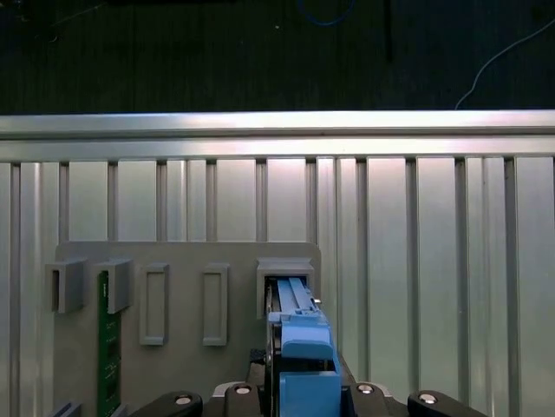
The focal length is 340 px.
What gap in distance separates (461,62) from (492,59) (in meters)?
0.101

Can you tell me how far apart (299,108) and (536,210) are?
2.970ft

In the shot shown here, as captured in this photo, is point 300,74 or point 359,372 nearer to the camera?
point 359,372

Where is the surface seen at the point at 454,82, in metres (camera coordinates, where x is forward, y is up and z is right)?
(1.100, 0.420, 0.573)

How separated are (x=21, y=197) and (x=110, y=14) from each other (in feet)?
3.683

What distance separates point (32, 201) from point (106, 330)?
0.400 feet

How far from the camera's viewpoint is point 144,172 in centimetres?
27.2

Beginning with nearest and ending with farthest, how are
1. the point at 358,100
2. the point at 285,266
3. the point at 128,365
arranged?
the point at 285,266, the point at 128,365, the point at 358,100

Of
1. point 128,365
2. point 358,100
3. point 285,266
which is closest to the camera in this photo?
point 285,266

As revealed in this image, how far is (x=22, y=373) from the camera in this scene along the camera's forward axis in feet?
0.886

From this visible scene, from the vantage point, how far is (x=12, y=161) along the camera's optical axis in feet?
0.894

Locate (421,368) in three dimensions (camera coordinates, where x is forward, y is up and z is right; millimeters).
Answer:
(270, -123, 114)

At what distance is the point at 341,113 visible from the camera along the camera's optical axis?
274 mm

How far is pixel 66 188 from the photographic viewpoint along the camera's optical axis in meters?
0.274

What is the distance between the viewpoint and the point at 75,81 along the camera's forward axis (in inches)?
44.00

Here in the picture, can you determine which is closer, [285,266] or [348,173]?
[285,266]

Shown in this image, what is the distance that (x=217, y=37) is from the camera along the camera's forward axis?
1.114 m

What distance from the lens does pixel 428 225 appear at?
272 millimetres

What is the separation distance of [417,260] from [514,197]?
9.3 cm

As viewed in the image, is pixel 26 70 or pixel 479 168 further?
pixel 26 70

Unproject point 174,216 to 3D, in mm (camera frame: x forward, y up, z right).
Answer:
(271, -3, -82)

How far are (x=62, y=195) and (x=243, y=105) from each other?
0.898 metres

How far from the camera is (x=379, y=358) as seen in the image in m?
0.270
